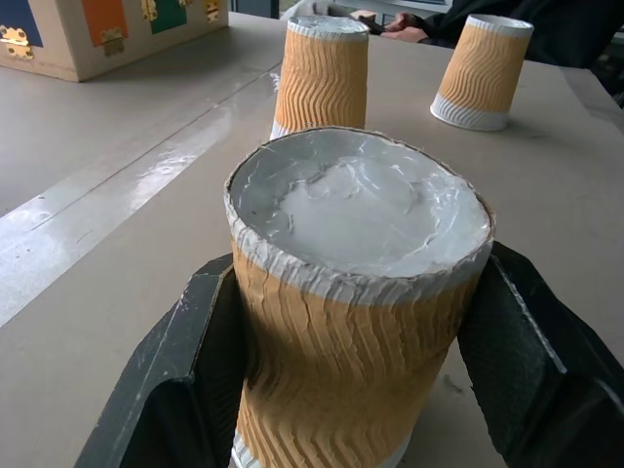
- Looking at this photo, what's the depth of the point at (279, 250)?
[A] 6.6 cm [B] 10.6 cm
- [A]
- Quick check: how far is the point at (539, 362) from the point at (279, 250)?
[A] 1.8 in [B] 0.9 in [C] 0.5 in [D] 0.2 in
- [A]
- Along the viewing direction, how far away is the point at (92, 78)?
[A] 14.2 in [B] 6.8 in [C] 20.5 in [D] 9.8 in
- [A]
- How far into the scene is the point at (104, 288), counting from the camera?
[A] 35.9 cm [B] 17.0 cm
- [B]
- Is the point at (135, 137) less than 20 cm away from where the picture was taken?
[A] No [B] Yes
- [A]
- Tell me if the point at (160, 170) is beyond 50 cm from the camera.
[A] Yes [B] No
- [B]
